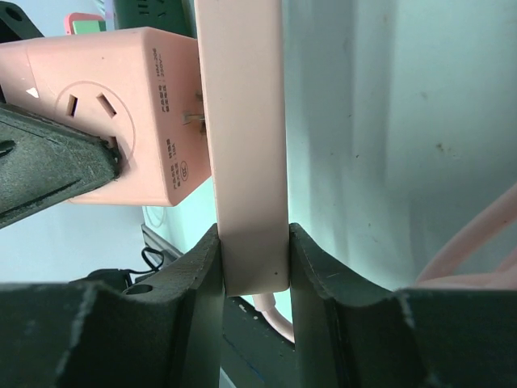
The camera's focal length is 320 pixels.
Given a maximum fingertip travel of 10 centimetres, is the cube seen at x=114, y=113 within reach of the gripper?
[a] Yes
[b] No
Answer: [a]
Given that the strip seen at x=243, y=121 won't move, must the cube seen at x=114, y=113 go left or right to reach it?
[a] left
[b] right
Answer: [b]
